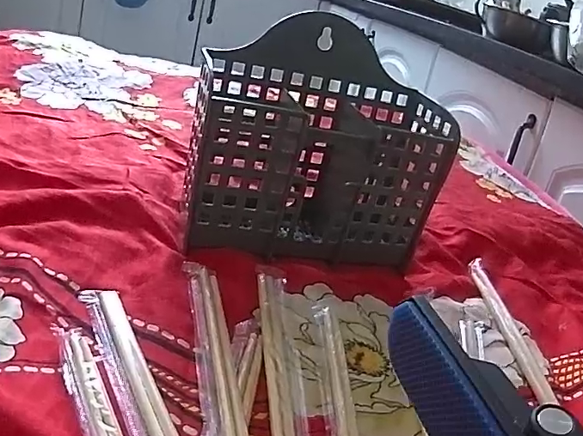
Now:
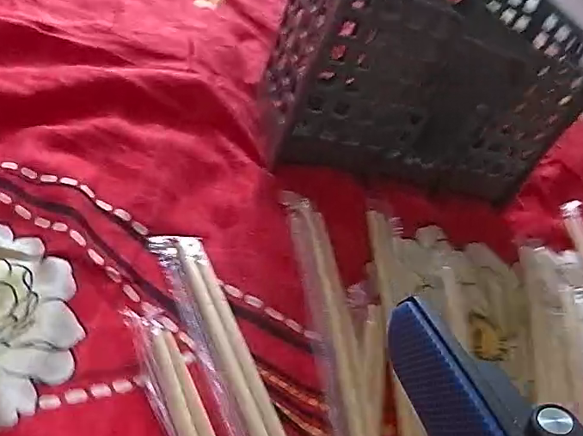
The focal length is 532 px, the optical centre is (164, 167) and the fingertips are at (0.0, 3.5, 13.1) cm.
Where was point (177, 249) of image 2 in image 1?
[99, 298]
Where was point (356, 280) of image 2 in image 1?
[243, 319]
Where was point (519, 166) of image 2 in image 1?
[408, 233]
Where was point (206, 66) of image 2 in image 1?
[138, 186]
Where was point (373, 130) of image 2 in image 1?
[260, 215]
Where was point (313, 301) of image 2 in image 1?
[201, 330]
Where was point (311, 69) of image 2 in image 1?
[199, 174]
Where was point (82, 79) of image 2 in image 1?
[42, 196]
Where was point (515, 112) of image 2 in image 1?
[384, 186]
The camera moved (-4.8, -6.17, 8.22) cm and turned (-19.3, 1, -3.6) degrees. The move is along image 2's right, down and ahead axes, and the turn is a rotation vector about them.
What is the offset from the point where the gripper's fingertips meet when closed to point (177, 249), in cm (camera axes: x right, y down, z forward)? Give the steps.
Match in image 1: (99, 298)
Lens distortion: small
Corrected for the turn = (99, 298) rotated by (19.3, -1, 3.6) degrees = (89, 112)
Parallax in y = 112 − 249 = -137 px
Pixels from centre = 112 − 167 = -55 px
Depth = (focal length × move down − pixels from centre × move ahead) ÷ parallax = (532 × (-6.17) − (-55) × 8.22) ÷ (-137) = (-3282.44 − (-452.1)) ÷ (-137) = -2830.34 ÷ (-137) = 20.7 cm
Right of the camera = (x − centre x) × depth ÷ focal length = (177 − 164) × 20.7 ÷ 532 = 0.5 cm
Down from the camera = (y − centre y) × depth ÷ focal length = (249 − 167) × 20.7 ÷ 532 = 3.2 cm
Offset = (right, down, depth) − fingertips = (0.5, 3.2, 20.7) − (0.0, 3.5, 13.1) = (0.5, -0.3, 7.6) cm
Would closing now pinch that exact spot? no
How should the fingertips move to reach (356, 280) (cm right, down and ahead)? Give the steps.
Match in image 1: (243, 319)
Lens distortion: noticeable, but triangulation still works here
Corrected for the turn = (243, 319) rotated by (19.3, -1, 3.6) degrees = (227, 140)
Parallax in y = 140 − 280 = -140 px
Pixels from centre = 140 − 167 = -27 px
Depth = (focal length × move down − pixels from centre × move ahead) ÷ parallax = (532 × (-6.17) − (-27) × 8.22) ÷ (-140) = (-3282.44 − (-221.94)) ÷ (-140) = -3060.5 ÷ (-140) = 21.9 cm
Right of the camera ≈ 8.4 cm
Down from the camera ≈ 5.0 cm
Offset = (right, down, depth) − fingertips = (8.4, 5.0, 21.9) − (0.0, 3.5, 13.1) = (8.4, 1.5, 8.8) cm
Would closing now pinch that exact spot? no
